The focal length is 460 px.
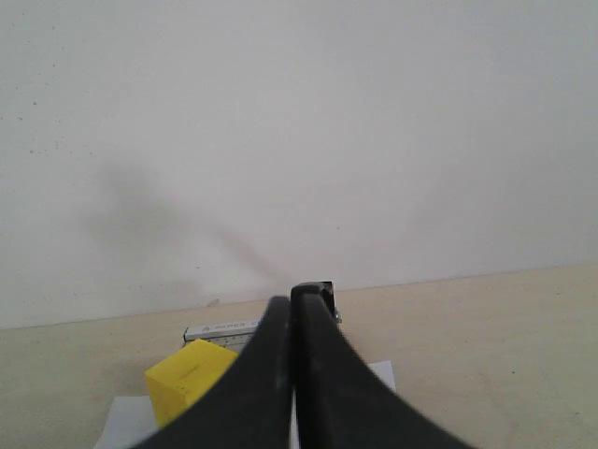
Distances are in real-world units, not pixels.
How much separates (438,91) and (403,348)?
0.32m

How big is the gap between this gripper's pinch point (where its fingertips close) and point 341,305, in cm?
54.5

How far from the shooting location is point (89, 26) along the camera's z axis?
599 mm

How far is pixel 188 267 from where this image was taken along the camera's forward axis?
69.9 cm

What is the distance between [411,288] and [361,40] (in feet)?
1.14

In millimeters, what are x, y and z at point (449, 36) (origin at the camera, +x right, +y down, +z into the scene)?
(187, -207, 570)

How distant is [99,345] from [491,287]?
1.809ft

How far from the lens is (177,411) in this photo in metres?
0.38

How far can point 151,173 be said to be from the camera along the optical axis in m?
0.66

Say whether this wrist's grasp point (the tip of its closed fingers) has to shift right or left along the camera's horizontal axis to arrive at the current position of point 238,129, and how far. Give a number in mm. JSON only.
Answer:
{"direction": "left", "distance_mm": 80}

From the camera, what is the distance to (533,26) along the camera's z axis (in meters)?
0.56

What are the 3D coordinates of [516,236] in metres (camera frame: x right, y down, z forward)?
(0.304, 0.043, 0.645)

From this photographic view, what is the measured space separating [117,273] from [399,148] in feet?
1.51

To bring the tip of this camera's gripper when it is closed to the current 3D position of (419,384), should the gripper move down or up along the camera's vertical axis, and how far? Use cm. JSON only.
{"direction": "down", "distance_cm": 15.0}

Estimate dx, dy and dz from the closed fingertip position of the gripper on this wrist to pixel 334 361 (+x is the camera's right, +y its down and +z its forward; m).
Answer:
(0.007, -0.004, -0.036)

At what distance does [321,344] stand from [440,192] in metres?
0.58

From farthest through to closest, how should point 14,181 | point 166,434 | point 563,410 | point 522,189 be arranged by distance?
point 14,181 → point 522,189 → point 563,410 → point 166,434

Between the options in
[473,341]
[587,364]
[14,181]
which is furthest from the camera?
[14,181]

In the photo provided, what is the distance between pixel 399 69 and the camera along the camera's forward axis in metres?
0.59

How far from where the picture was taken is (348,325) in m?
0.60

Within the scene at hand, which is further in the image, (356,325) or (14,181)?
(14,181)

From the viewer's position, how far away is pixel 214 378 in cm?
37.5

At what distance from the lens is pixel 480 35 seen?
1.863 ft

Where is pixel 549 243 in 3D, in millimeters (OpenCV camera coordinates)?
(350, 54, 645)

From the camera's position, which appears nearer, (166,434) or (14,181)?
(166,434)

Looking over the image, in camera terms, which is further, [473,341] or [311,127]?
[311,127]

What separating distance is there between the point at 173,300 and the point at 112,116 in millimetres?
289
